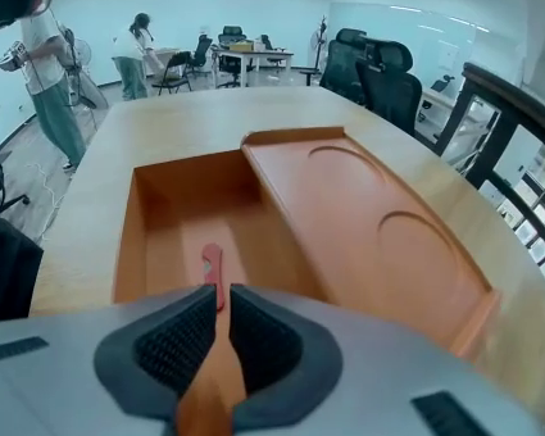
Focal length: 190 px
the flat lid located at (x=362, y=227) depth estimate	0.156 meters
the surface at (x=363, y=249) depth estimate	0.143 meters
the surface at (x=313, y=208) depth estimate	0.159 meters
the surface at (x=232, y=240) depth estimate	0.207 meters
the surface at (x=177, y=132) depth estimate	0.337 meters
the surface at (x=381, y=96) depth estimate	1.053 meters
